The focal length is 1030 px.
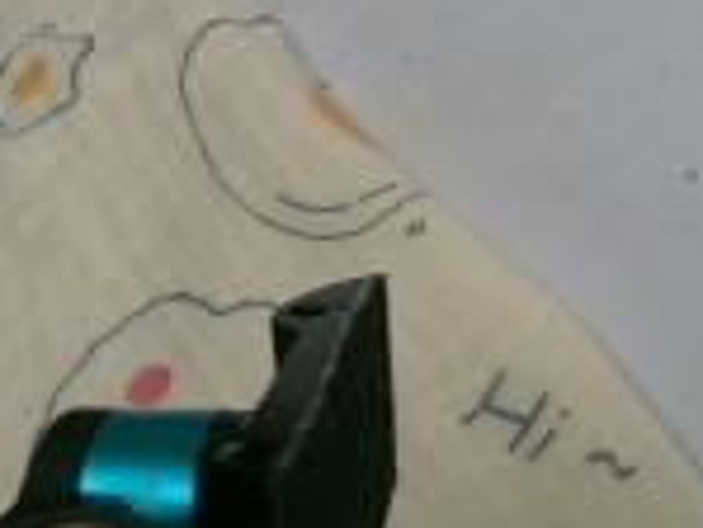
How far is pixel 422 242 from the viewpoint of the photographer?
182mm

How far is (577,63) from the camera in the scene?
19.6 cm

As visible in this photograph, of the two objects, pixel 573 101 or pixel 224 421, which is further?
pixel 573 101

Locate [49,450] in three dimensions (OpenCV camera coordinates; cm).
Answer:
(-2.3, 1.5, 8.3)

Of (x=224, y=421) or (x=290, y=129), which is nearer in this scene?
(x=224, y=421)

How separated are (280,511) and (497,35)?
15.4 centimetres

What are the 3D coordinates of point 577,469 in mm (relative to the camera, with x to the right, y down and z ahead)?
(34, 30, 147)

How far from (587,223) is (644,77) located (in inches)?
1.39

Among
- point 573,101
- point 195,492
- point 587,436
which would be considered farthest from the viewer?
point 573,101

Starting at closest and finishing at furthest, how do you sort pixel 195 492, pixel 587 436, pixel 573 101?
pixel 195 492 < pixel 587 436 < pixel 573 101

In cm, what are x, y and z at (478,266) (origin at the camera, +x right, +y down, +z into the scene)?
(2.2, 0.0, 17.5)

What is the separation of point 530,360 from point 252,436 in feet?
0.297

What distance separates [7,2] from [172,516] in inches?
8.77

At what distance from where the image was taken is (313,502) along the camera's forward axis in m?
0.079

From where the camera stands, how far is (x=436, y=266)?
17.8cm

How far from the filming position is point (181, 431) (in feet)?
0.267

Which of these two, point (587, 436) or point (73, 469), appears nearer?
point (73, 469)

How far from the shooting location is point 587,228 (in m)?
0.172

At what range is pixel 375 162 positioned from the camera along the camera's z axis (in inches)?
7.80

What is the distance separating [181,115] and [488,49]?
0.066 m

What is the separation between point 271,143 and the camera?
0.210 m

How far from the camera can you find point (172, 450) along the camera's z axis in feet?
0.262
